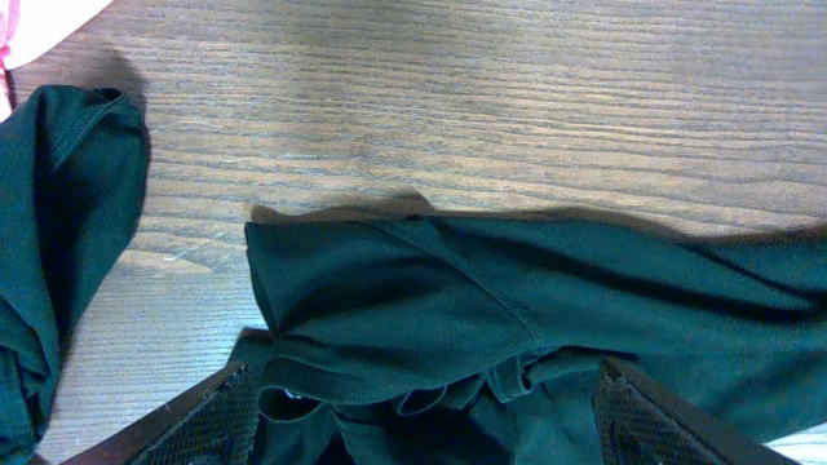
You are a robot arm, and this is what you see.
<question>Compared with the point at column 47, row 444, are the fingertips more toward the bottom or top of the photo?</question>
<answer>top</answer>
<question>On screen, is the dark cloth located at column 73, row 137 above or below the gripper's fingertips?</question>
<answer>above</answer>
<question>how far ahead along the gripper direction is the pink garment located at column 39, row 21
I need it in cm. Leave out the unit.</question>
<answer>18.7</answer>
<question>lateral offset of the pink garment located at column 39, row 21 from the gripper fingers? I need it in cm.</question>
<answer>20.9 to the left</answer>
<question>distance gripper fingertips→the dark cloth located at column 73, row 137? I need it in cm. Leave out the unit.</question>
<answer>21.0</answer>
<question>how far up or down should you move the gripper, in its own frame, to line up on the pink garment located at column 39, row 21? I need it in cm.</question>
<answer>7.6 up</answer>
